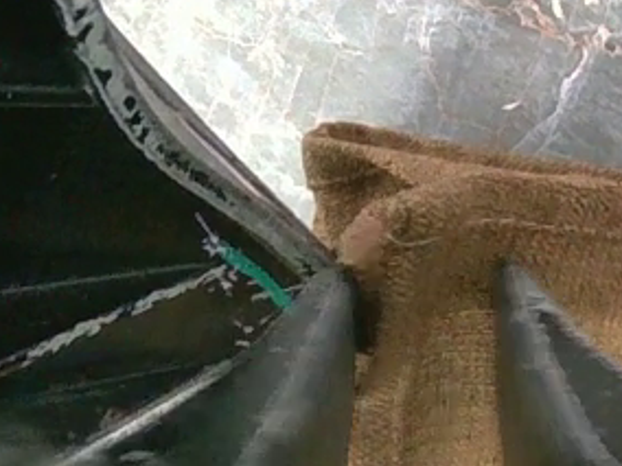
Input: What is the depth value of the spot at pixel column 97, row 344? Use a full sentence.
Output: Seen from the camera, the spot at pixel column 97, row 344 lies at a depth of 5.3 in.
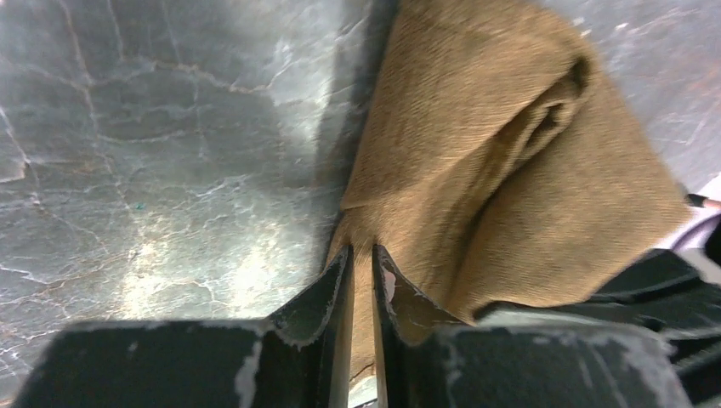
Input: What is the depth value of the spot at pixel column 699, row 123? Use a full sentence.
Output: Seen from the camera, the spot at pixel column 699, row 123 lies at a depth of 13.3 in.
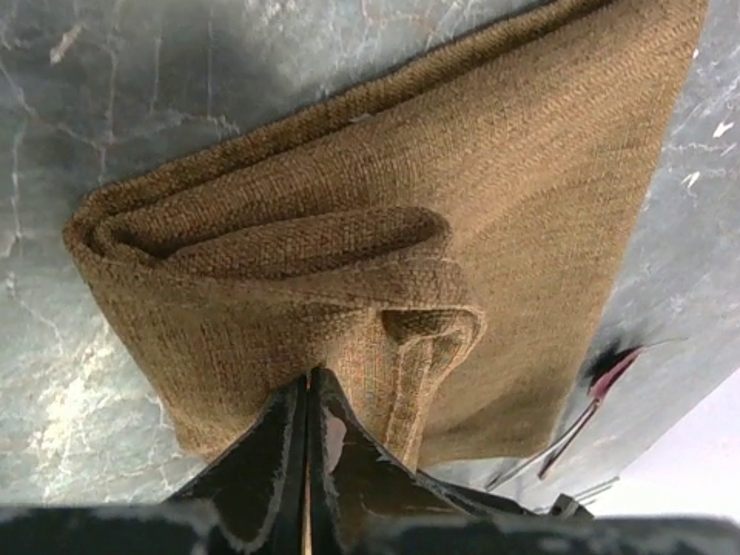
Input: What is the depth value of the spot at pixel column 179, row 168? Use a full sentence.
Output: Seen from the camera, the spot at pixel column 179, row 168 lies at a depth of 4.8 in.
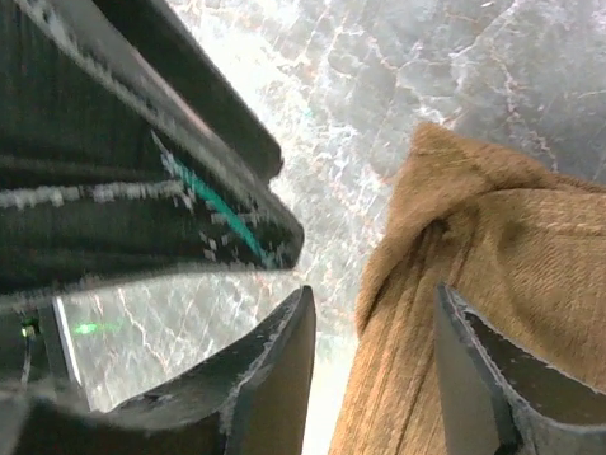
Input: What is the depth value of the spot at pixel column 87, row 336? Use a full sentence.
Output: Seen from the camera, the spot at pixel column 87, row 336 lies at a depth of 15.0 in.
